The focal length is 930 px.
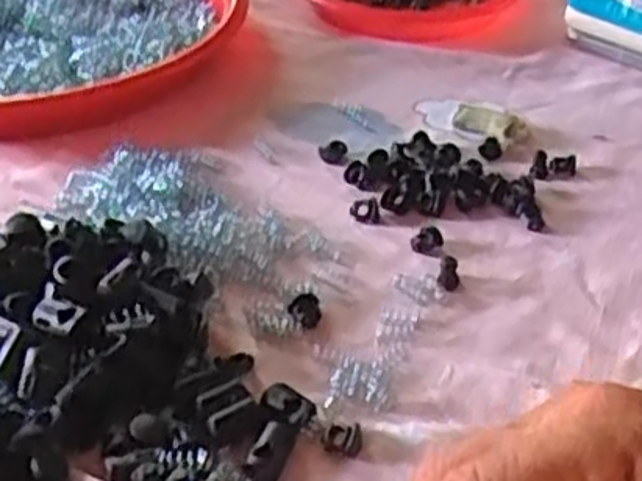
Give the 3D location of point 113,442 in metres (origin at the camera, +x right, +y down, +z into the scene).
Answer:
(-0.069, 0.070, 0.333)

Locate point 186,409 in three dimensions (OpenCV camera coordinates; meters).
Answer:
(-0.046, 0.061, 0.345)

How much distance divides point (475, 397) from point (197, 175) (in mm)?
195

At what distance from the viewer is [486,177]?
471 mm

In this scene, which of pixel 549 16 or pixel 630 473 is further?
pixel 549 16

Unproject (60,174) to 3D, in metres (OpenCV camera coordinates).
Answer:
(-0.123, -0.032, 0.483)

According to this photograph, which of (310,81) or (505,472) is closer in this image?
(505,472)

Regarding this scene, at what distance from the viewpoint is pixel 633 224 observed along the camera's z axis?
441mm

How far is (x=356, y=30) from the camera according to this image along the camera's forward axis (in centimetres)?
64.4

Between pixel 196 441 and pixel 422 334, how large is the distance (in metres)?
0.10

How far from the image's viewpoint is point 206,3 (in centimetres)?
63.2

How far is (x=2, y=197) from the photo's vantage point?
47.0 centimetres

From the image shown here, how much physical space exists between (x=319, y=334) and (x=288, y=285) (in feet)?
0.11

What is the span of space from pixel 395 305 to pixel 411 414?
2.45 inches

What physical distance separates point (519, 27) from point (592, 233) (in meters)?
0.25

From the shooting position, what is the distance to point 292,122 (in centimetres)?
53.4

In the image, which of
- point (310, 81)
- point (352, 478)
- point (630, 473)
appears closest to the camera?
point (630, 473)

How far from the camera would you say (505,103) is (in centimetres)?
55.9

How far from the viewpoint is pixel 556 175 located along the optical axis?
0.48m

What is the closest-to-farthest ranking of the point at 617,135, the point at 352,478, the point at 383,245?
the point at 352,478, the point at 383,245, the point at 617,135

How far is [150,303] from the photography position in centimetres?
37.4

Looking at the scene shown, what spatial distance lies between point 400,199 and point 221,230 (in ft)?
0.29

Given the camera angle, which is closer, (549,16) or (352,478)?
(352,478)
